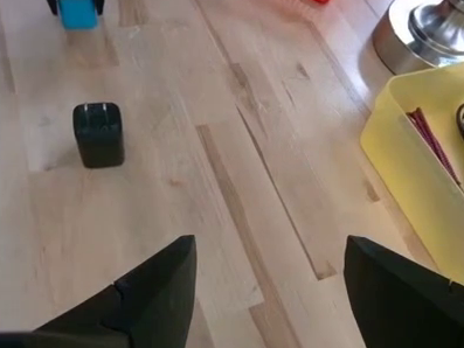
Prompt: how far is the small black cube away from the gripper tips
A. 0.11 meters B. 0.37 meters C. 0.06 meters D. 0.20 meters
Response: D.

